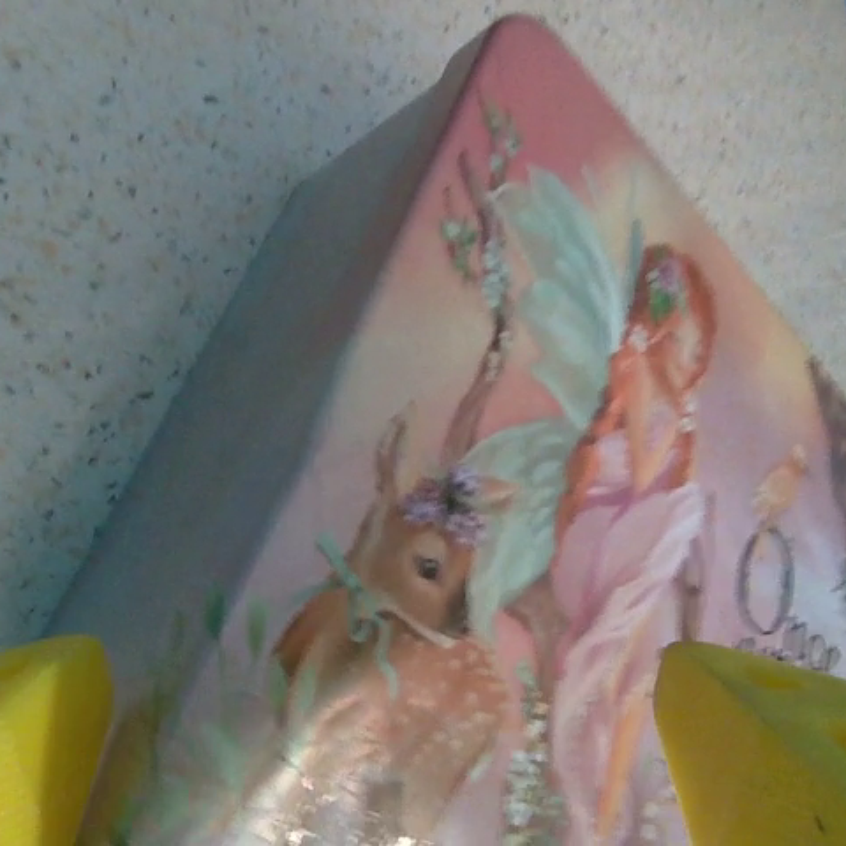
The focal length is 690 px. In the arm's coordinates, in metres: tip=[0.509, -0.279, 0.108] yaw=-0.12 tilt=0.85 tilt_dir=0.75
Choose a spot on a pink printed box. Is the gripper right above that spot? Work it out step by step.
Pink printed box: pixel (499, 441)
Where the gripper would land: (349, 664)
Error right in the picture ≈ 0.029 m
Error up in the picture ≈ 0.035 m
Picture right, in the arm's axes = (cos(yaw), sin(yaw)) = (cos(-0.12), sin(-0.12)) = (0.993, -0.120)
Picture up, in the arm's axes = (-sin(yaw), cos(yaw)) = (0.120, 0.993)
Move = error right · picture right + error up · picture up = 0.029 · (0.993, -0.120) + 0.035 · (0.120, 0.993) = (0.033, 0.031) m
Target = tip + move = (0.509, -0.279) + (0.033, 0.031) = (0.542, -0.248) m
Length of the move = √(0.033² + 0.031²) = 0.045 m
Lined up (within 0.02 m)? 0.045 ≥ 0.02, so no
